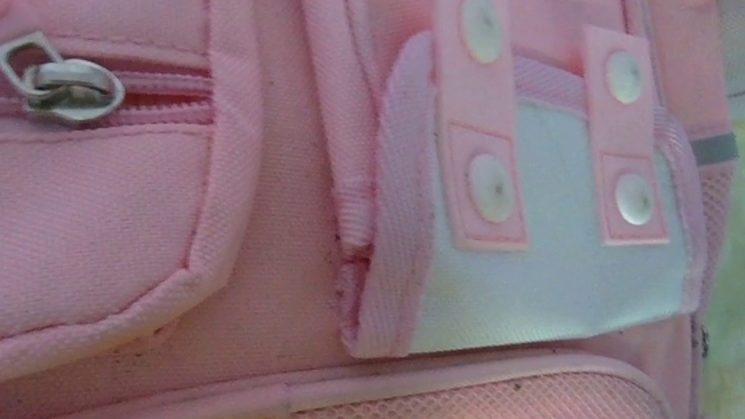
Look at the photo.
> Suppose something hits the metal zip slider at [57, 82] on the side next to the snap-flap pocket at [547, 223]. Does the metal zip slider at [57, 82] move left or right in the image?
left
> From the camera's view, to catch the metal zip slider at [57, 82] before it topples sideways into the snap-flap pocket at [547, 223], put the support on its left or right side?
right
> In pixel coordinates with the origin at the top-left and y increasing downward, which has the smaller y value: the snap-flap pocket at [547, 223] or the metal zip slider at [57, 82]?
the metal zip slider
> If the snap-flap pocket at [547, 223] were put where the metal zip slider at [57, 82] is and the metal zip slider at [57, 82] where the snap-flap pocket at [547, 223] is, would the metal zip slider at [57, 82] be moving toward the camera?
no
